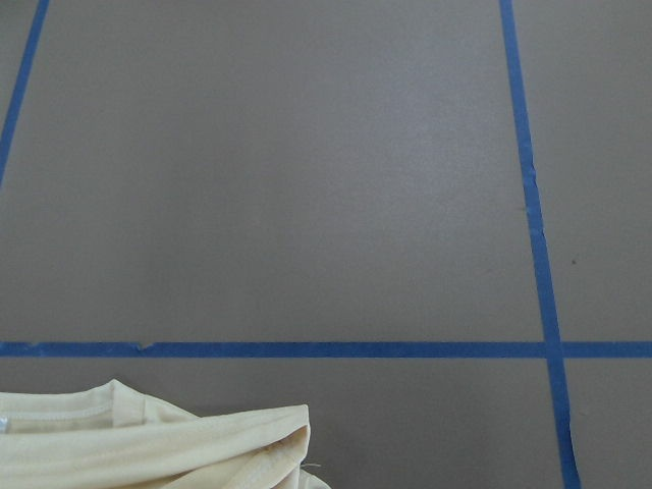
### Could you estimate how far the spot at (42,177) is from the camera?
~35.9 centimetres

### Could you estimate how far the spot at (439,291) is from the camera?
~31.3 centimetres

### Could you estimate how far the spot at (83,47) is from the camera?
~39.9 centimetres

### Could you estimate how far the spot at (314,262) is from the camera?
~32.4 centimetres

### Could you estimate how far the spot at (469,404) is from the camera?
~28.8 centimetres

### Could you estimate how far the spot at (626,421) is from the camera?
~28.0 centimetres

